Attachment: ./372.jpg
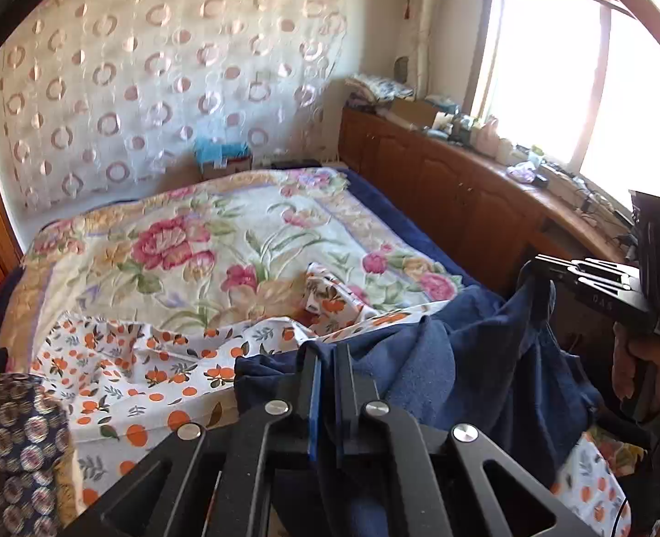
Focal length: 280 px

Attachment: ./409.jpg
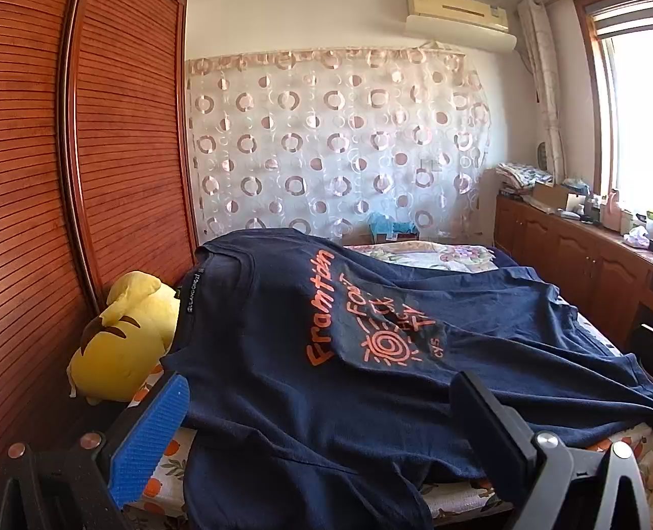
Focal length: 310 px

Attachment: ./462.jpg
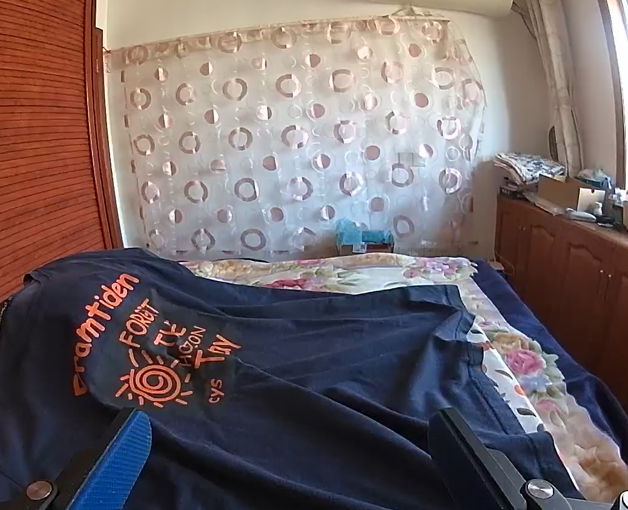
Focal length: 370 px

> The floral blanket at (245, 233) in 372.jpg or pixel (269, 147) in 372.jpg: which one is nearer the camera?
Closer: the floral blanket at (245, 233) in 372.jpg
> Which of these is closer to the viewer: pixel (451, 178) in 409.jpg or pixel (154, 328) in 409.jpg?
It's pixel (154, 328) in 409.jpg.
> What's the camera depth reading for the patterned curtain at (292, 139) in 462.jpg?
It's about 2.16 metres away.
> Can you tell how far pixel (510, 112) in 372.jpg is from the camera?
Around 1.27 metres.
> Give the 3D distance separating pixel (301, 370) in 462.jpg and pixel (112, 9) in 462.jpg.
I get 2.73 metres.
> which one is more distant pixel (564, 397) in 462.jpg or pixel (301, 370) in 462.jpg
Farther: pixel (564, 397) in 462.jpg
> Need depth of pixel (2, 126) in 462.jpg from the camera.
Approximately 0.77 metres.
